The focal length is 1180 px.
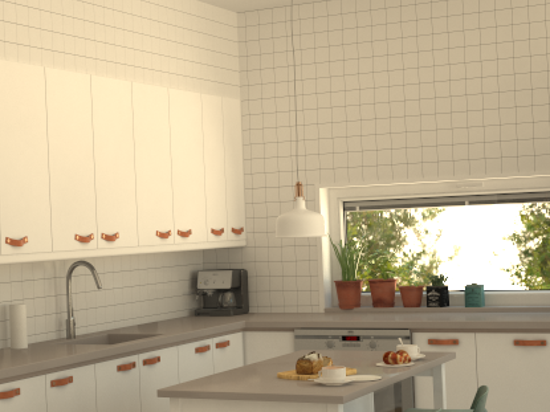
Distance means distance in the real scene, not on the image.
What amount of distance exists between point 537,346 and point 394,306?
122cm

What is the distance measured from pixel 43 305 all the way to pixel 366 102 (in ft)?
7.97

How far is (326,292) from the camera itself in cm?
751

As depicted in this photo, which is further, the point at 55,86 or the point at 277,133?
the point at 277,133

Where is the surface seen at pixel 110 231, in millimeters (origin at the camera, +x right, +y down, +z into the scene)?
(-877, 134, 6226)

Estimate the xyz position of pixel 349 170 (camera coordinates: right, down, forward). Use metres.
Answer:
(0.46, -0.22, 7.39)

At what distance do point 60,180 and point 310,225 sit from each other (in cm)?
150

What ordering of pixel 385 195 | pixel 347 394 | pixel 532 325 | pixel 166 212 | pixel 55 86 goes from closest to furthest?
1. pixel 347 394
2. pixel 55 86
3. pixel 532 325
4. pixel 166 212
5. pixel 385 195

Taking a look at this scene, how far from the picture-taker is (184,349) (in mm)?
6441

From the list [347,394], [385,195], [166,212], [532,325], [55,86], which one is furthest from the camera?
[385,195]

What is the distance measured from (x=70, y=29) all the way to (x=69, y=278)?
1.33 metres

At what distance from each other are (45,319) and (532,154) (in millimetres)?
2943

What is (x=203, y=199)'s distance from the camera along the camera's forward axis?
23.5 ft

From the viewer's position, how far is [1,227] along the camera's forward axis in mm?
5399

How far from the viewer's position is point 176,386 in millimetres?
4725

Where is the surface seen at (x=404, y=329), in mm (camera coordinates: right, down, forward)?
(747, 712, 6817)

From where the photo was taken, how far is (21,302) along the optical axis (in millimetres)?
6041

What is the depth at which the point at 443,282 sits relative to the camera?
7.19 m

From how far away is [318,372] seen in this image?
464cm

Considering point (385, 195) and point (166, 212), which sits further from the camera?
point (385, 195)

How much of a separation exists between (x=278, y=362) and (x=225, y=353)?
149 cm

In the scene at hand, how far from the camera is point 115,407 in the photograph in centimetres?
579

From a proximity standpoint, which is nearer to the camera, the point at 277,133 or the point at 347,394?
the point at 347,394
